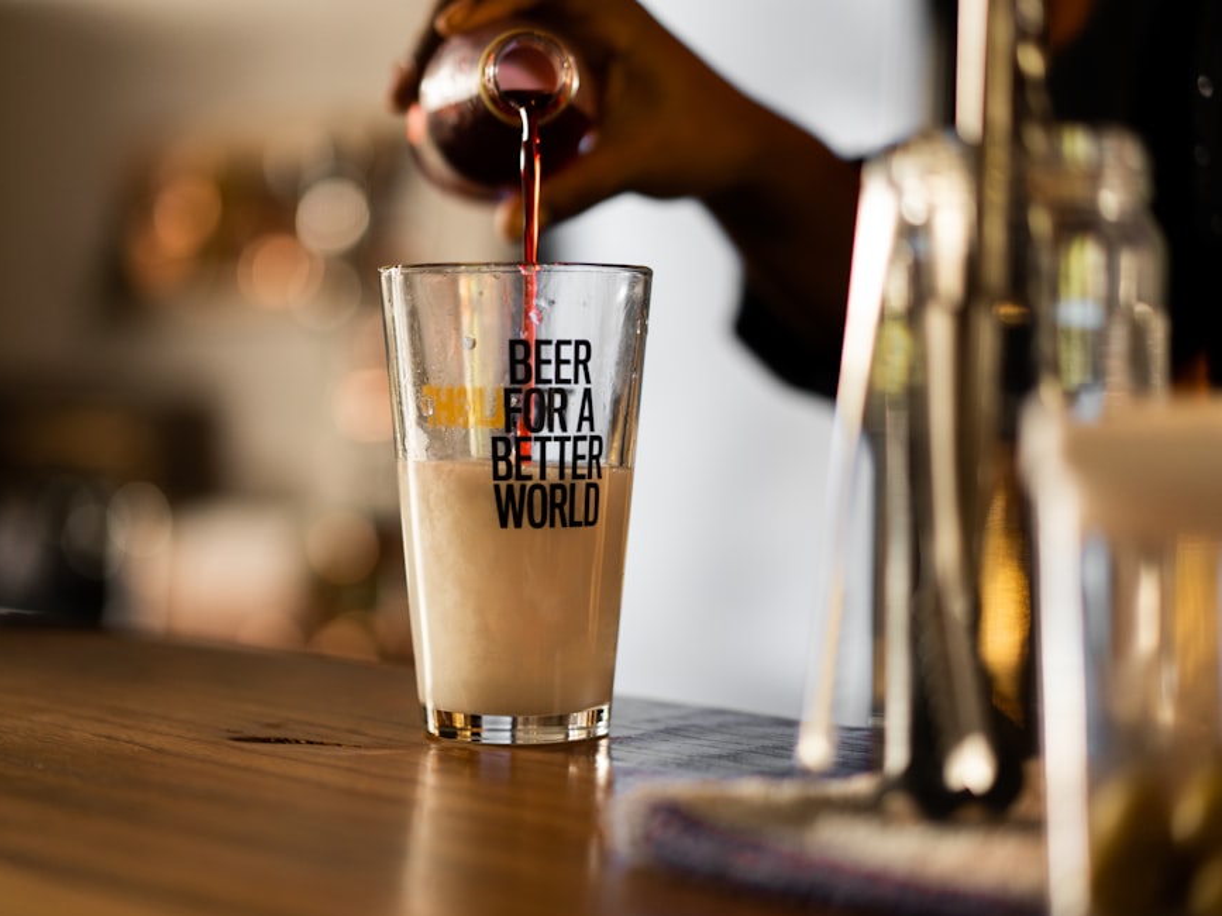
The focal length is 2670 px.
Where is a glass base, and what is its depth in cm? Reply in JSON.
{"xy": [517, 726], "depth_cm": 84.3}
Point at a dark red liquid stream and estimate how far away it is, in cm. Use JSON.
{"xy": [532, 216], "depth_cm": 90.2}
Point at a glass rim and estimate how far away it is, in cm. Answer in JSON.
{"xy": [515, 267], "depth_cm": 83.0}
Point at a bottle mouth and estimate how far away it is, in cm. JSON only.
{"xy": [527, 76], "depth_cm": 90.2}
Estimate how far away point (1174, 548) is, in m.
0.61
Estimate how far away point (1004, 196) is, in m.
0.67
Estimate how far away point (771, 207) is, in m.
1.17
